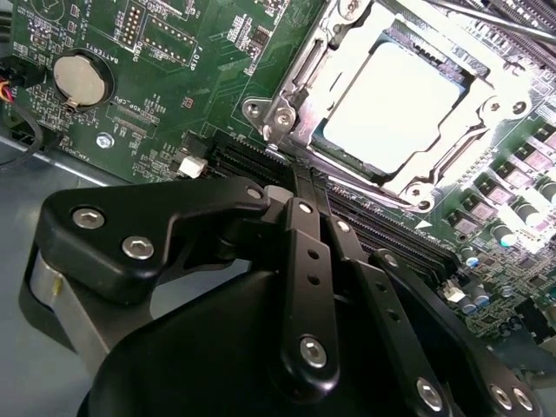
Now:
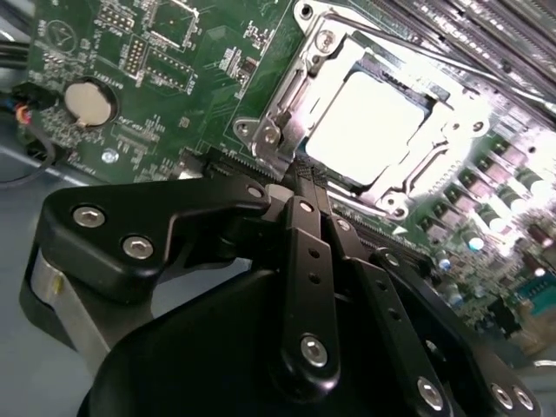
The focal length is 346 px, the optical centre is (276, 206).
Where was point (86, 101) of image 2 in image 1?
[77, 77]
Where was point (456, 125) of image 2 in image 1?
[495, 106]
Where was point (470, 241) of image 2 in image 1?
[502, 237]
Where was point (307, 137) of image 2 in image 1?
[326, 119]
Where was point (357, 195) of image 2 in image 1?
[379, 184]
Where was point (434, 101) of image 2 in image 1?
[472, 77]
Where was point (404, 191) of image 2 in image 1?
[431, 181]
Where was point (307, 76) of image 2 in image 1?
[328, 48]
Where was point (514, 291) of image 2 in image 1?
[546, 292]
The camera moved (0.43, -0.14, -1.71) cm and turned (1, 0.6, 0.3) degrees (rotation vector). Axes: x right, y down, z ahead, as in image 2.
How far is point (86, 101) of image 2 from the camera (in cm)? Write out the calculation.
Same point in image 1: (77, 77)
Lens distortion: small
Corrected for the turn = (77, 77) rotated by (-1, -0.6, -0.3) degrees = (73, 84)
Shift in y = 84 - 101 = -17 px
Pixels from centre = 84 - 206 = -122 px
Depth = (focal length * move down - pixels from centre * move ahead) / shift = (346 * (-0.14) - (-122) * (-1.71)) / (-17) = (-48.44 - 208.62) / (-17) = -257.06 / (-17) = 15.1 cm
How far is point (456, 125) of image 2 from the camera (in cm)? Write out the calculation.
Same point in image 1: (495, 106)
Lens distortion: small
Corrected for the turn = (495, 106) rotated by (-1, -0.6, -0.3) degrees = (488, 112)
Shift in x = 488 - 456 = 32 px
Pixels from centre = 488 - 276 = 212 px
Depth = (focal length * move right - pixels from centre * move ahead) / shift = (346 * 0.43 - 212 * (-1.71)) / 32 = (148.78 - (-362.52)) / 32 = 511.3 / 32 = 16.0 cm
